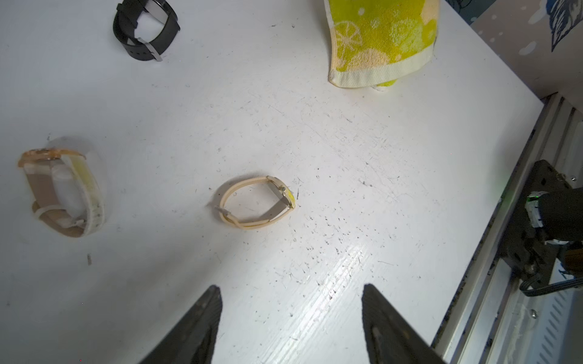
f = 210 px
Compute the lateral displacement of the cream-strapped watch at (257,202) from the center of the fingertips. Report lengths in cm. Answer: left by 3.5
Compute the lateral displacement of the beige watch at (63,192) from the center of the fingertips. Report lengths in cm. Answer: left by 18.9
Compute the distance along the gripper's forward axis from the finger tips to the beige watch at (63,192). Report lengths in cm. Number only. Answer: 8.5
Advance the TCP 23 cm along its approach direction: would it remain short of the cream-strapped watch at (257,202)? True or false? Answer: False.
